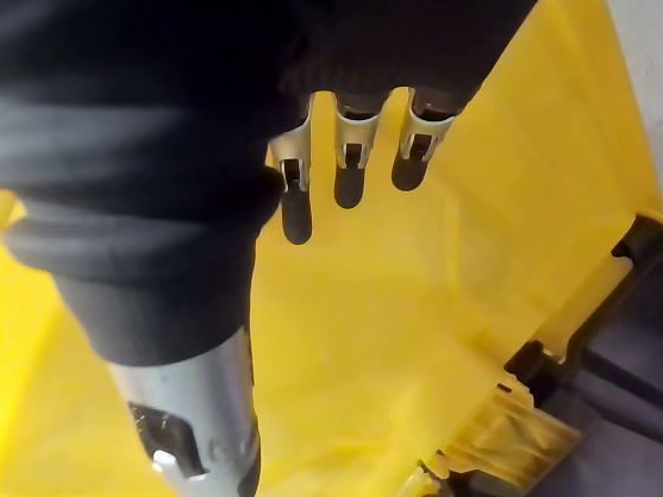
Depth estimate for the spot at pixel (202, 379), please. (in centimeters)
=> 6.4 centimeters
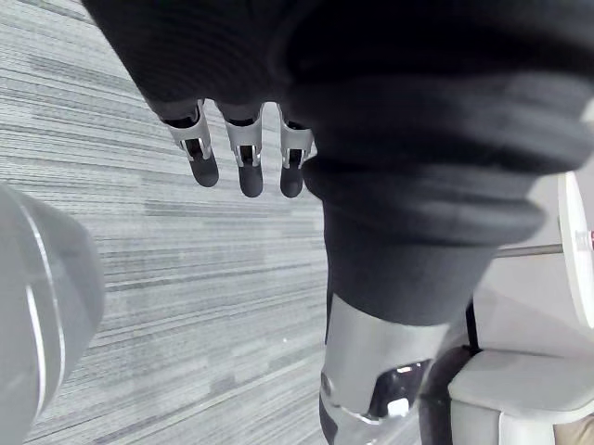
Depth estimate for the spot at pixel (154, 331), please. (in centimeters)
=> 55.7 centimeters
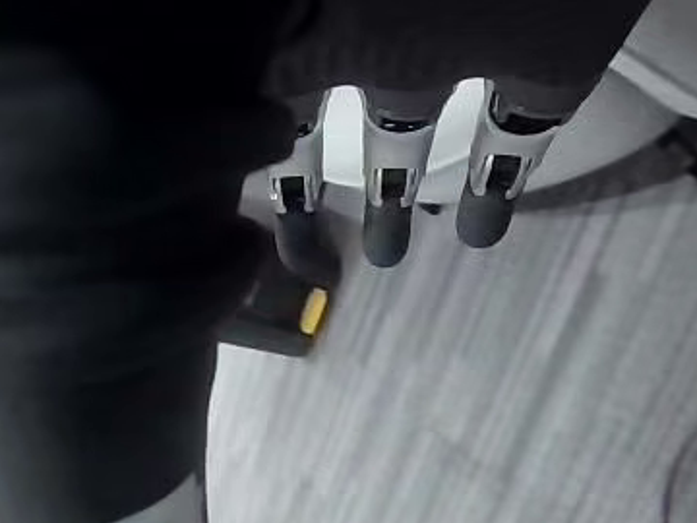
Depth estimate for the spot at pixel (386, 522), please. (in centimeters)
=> 110.0 centimeters
